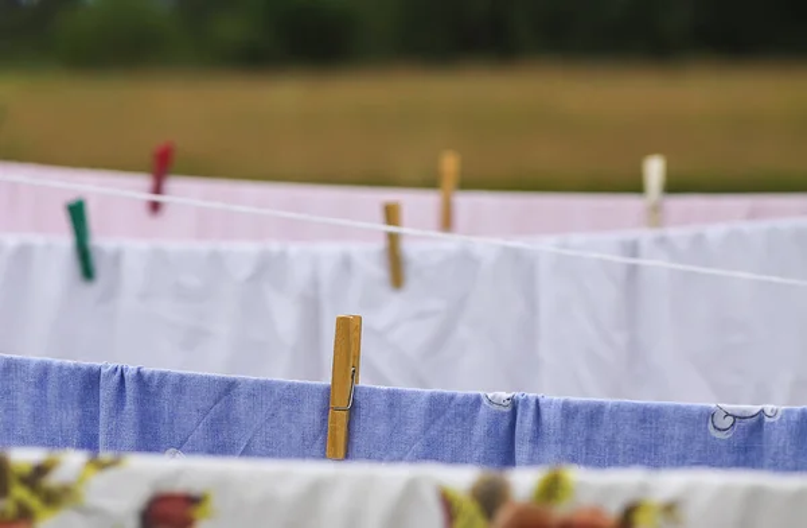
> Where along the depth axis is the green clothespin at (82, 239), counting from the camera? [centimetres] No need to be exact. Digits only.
123
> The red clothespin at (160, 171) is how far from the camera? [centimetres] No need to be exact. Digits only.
140
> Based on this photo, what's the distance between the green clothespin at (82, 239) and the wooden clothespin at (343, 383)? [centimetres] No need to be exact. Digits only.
41
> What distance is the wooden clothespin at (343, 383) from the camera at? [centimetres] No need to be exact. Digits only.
89
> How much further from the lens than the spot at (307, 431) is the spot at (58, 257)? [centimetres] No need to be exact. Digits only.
34
